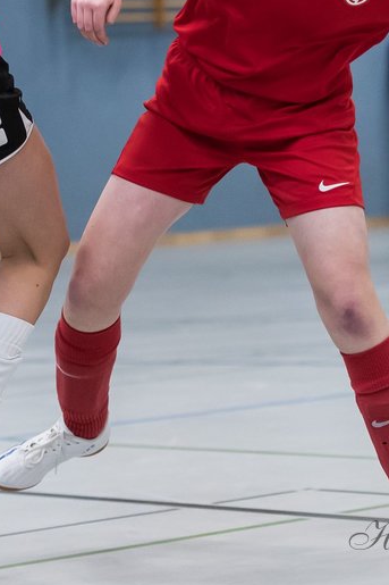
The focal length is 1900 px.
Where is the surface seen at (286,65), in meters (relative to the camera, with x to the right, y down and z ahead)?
(0.18, -0.44, 3.65)

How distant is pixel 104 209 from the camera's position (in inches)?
148

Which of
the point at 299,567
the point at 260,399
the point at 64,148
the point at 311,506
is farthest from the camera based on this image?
the point at 64,148

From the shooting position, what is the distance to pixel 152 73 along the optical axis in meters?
18.9

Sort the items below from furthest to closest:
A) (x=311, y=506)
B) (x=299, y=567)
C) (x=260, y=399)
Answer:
(x=260, y=399)
(x=311, y=506)
(x=299, y=567)

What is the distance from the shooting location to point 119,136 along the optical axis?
1877cm

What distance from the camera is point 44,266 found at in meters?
3.46

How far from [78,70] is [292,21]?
15050 mm

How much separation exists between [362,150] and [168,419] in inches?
596

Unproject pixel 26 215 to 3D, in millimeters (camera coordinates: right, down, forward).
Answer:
(-299, -137, 3390)

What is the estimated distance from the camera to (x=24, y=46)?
18098 millimetres

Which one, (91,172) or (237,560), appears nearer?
(237,560)

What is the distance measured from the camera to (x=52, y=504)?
425cm

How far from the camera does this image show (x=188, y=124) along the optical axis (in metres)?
3.71

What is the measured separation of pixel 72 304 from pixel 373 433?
68 centimetres

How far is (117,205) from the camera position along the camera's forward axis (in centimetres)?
375

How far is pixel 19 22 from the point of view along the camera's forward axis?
1801cm

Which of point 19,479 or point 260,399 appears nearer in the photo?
point 19,479

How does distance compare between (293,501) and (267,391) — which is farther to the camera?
(267,391)

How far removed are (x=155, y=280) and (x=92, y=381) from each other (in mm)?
9178

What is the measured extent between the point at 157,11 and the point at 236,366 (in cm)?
1208

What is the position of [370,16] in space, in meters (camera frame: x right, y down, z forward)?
(0.34, -0.52, 3.60)

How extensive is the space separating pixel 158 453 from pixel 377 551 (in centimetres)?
149
